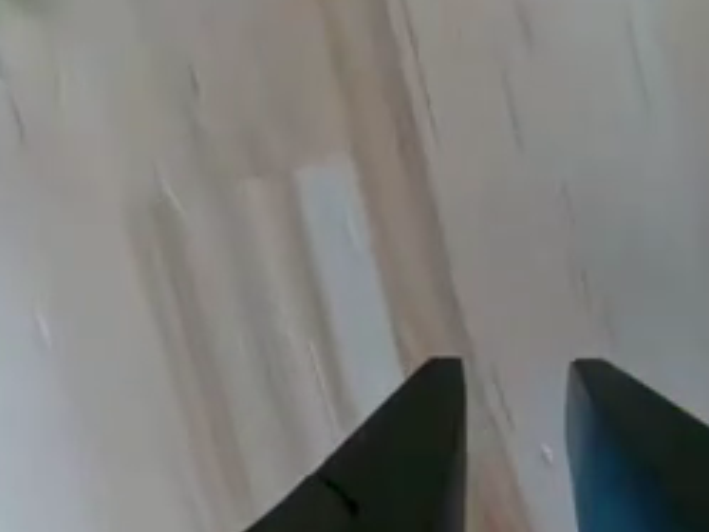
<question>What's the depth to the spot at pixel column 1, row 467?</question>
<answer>Approx. 16.3 cm</answer>
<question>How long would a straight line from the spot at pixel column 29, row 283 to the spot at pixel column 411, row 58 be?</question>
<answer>Approx. 7.4 cm</answer>
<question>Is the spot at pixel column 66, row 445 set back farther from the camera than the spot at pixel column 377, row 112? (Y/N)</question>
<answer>Y</answer>
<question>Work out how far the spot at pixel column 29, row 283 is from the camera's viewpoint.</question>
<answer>Approx. 15.4 cm</answer>
